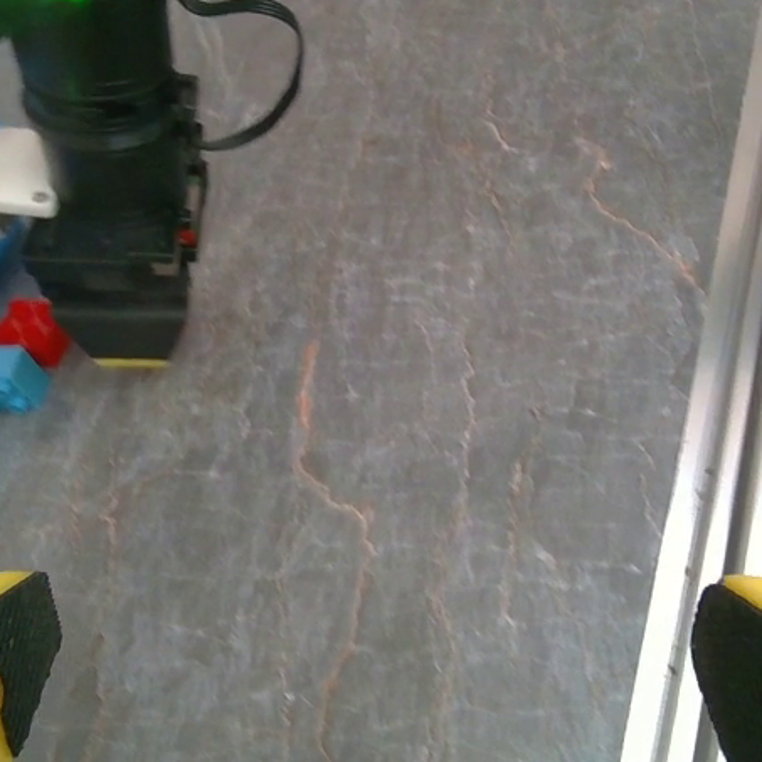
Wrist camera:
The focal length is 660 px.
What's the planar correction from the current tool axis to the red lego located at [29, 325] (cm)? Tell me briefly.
Move the gripper 19.0 cm left and 6.8 cm down.
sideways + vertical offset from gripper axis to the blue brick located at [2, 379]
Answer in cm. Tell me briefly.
Shift 18.6 cm left and 7.9 cm down.
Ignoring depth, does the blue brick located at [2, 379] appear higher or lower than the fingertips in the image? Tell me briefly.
In the image, the blue brick located at [2, 379] appears higher than the fingertips.
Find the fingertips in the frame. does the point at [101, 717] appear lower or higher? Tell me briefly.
The point at [101, 717] is lower in the frame.
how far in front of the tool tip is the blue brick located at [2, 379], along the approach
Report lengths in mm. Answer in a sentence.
In the gripper's forward direction, the gap from the tips to the blue brick located at [2, 379] measures 218 mm.
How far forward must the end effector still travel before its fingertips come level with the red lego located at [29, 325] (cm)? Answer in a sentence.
Measured along the approach axis, the fingertips are short of the red lego located at [29, 325] by 26.1 cm.
